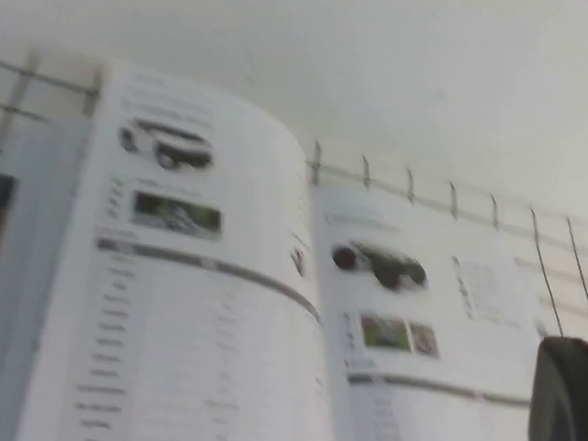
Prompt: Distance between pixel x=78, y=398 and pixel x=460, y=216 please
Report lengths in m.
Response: 0.394 m

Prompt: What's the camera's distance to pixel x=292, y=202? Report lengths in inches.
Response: 20.5 in

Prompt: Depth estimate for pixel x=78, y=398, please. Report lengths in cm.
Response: 35.8 cm

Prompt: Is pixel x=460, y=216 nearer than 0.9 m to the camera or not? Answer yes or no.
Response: yes

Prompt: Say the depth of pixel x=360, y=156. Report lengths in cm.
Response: 61.6 cm

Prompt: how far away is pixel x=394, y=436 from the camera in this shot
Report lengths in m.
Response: 0.463 m

